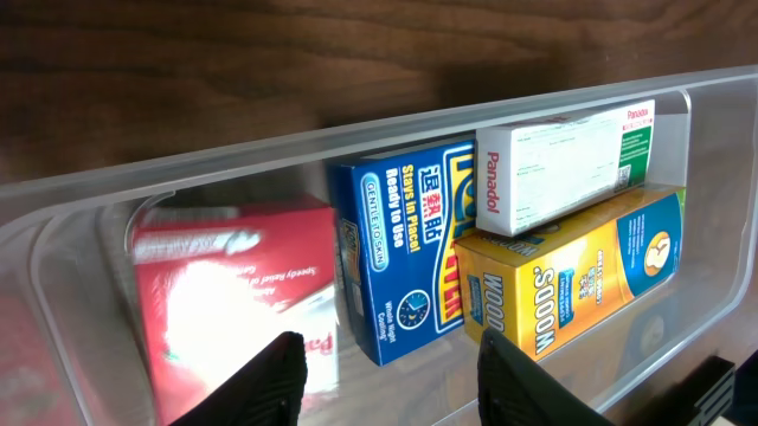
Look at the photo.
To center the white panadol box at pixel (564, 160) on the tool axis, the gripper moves 0.09 meters right and 0.01 meters up.
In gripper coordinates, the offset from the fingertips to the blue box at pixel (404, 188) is 0.01 meters right, 0.01 meters up and 0.09 meters forward.
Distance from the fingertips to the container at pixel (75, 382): 0.14 meters.
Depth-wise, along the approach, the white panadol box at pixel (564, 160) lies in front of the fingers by 0.11 meters.
